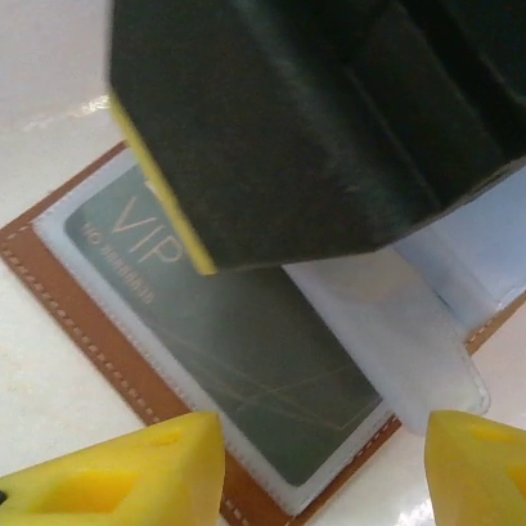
> The dark VIP card at (246,358) closer than 60 mm to the fingertips? Answer yes or no.
yes
> What's the approach distance from the fingertips to the card holder at (40,277)?
44 mm
> What's the planar correction from the current tool axis to the card holder at (40,277)?
74 mm left / 9 mm up
